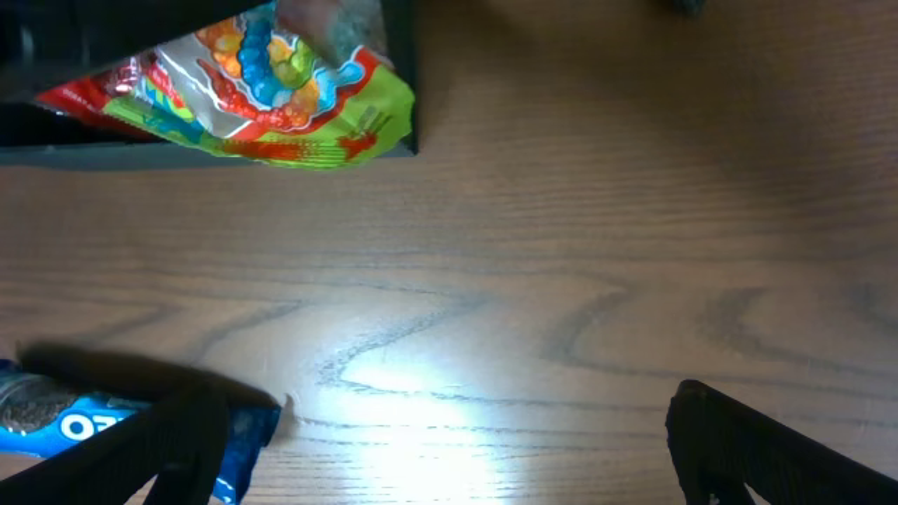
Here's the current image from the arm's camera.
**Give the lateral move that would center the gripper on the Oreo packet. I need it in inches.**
8.7 to the left

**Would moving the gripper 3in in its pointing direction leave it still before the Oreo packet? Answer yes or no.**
yes

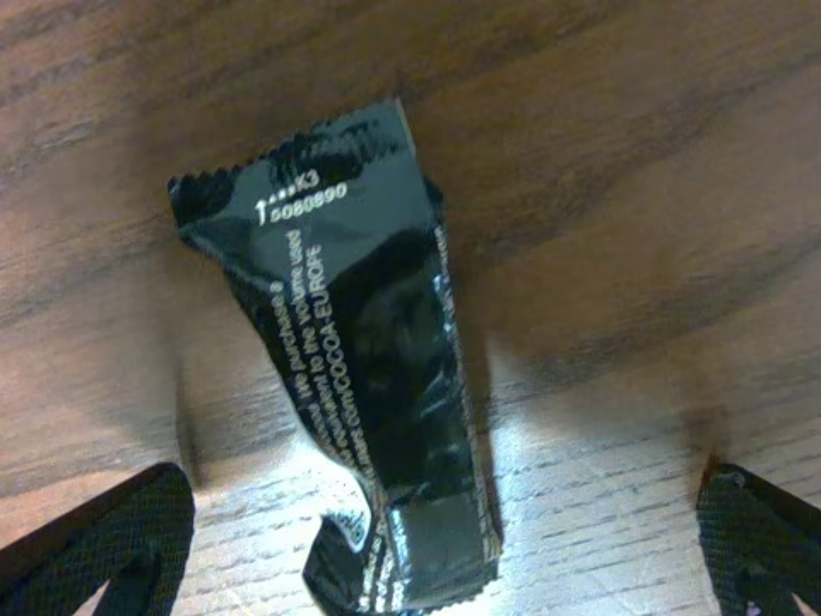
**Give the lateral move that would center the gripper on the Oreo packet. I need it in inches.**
0.6 to the left

